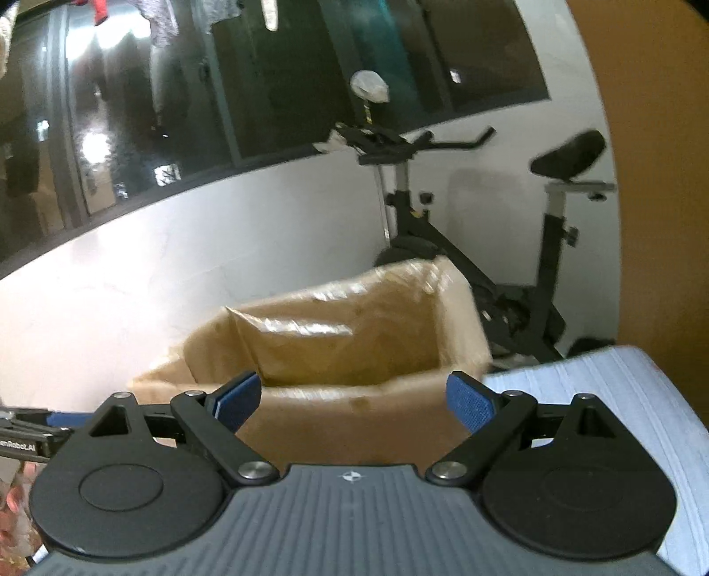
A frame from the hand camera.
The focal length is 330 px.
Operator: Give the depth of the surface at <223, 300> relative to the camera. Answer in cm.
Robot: approximately 120.5 centimetres
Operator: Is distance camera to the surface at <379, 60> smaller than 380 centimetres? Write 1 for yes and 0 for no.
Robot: 1
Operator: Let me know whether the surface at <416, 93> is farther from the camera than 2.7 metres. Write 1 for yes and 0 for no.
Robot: 0
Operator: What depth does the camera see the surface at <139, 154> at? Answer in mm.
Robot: approximately 1098 millimetres
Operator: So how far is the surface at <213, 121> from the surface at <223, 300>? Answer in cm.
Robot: approximately 81.4 centimetres
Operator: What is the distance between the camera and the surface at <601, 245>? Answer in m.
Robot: approximately 0.912 metres
